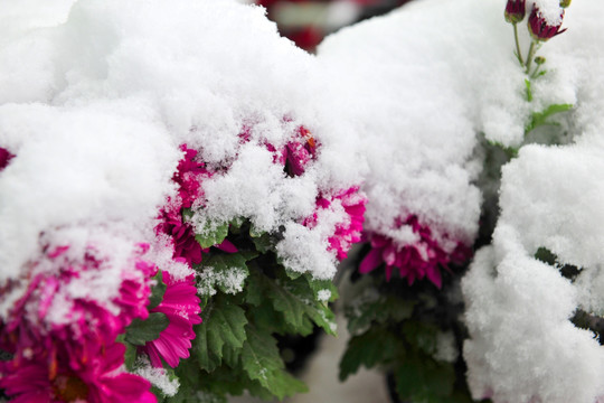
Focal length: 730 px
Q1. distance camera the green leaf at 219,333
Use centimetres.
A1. 34

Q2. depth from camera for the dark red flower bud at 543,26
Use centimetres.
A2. 37

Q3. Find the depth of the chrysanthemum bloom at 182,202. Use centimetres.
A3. 32

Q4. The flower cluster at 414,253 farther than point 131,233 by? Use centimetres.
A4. 9

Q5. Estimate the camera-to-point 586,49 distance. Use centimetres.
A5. 40

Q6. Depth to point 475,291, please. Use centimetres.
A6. 38

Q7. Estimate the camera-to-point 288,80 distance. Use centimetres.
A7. 35

